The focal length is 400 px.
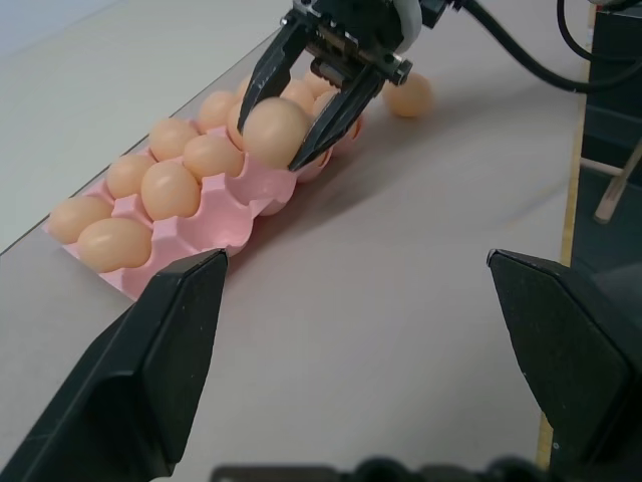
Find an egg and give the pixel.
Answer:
(274, 131)

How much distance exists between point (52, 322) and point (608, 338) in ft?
0.976

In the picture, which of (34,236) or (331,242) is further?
(34,236)

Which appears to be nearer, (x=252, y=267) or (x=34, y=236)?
(x=252, y=267)

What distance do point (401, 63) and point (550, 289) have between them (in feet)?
0.630

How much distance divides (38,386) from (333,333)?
17.5cm

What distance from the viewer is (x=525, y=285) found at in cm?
8.8

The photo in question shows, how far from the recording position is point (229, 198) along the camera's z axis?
10.44 inches

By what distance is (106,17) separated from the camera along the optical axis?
68.2cm

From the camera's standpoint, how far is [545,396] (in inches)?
3.15

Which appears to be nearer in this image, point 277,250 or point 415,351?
point 415,351

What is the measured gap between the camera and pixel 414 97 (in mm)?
322

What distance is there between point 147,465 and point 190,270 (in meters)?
0.035

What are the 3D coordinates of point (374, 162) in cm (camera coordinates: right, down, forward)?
(4.4, -6.4, 31.5)

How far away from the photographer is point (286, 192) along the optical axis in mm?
286

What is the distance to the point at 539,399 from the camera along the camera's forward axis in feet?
0.270

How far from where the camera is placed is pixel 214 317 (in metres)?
0.092

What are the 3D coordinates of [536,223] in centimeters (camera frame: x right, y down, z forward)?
(13.9, -1.3, 25.2)
